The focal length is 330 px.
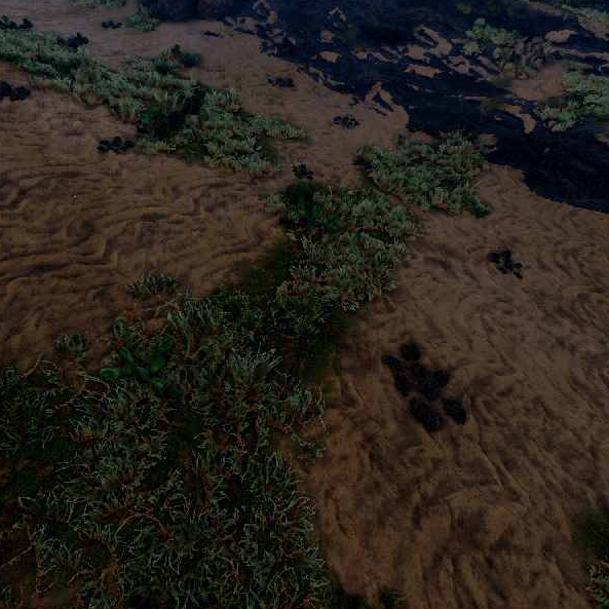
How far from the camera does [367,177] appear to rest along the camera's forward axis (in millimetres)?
6626

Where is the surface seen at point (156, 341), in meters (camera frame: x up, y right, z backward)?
(-0.31, -1.26, -2.78)

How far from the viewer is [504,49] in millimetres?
9485

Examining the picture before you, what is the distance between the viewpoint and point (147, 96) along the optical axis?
7.29 metres

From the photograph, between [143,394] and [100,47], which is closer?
[143,394]

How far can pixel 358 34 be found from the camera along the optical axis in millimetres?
10737

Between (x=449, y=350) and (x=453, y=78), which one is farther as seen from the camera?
(x=453, y=78)

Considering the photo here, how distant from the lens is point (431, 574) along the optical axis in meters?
2.10

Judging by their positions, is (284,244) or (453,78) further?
(453,78)

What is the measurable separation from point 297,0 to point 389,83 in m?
5.81

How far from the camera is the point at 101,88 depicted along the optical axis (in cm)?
668

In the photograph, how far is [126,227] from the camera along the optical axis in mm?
3851

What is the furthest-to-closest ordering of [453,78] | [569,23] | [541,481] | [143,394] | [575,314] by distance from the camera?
[569,23], [453,78], [575,314], [541,481], [143,394]

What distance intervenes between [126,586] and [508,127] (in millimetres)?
10363

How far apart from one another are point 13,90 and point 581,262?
10.1 meters

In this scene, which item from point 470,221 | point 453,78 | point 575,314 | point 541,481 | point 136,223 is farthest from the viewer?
point 453,78

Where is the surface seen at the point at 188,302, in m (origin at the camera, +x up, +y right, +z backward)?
(0.02, -1.05, -2.95)

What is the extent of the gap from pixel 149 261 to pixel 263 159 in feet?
11.7

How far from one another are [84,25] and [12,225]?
478 inches

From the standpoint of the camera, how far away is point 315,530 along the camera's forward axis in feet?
6.92

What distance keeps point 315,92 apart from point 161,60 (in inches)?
176

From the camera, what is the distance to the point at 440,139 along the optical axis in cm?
839

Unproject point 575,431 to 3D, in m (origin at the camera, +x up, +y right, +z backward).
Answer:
(-1.21, 2.57, -3.18)
